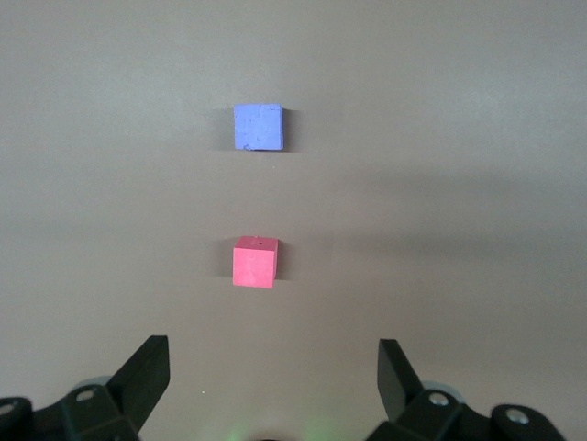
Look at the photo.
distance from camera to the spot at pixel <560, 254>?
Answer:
Approx. 56.2 centimeters
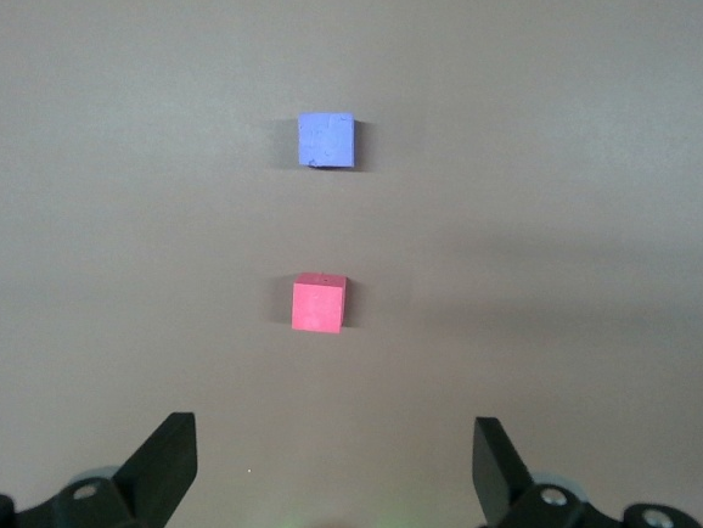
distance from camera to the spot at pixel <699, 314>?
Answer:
Approx. 61.2 centimeters
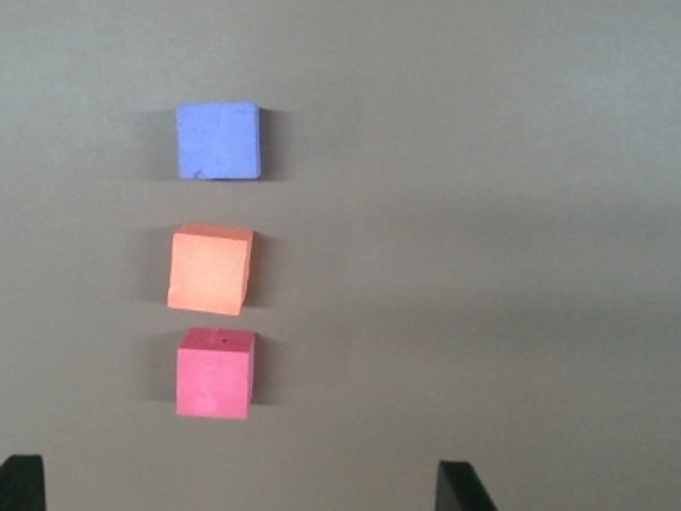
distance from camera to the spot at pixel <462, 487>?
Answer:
Approx. 13.7 centimeters
